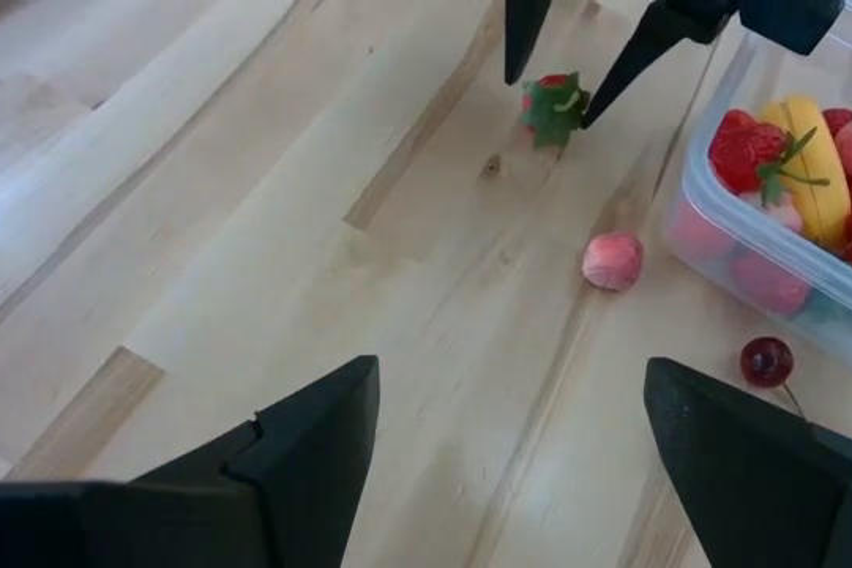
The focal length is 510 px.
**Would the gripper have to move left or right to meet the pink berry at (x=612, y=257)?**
Right.

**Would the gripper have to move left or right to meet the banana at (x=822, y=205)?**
Right.

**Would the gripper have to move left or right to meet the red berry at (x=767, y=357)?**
Right.

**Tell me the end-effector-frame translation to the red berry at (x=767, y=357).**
12.4 cm right, 5.1 cm down, 10.9 cm forward.

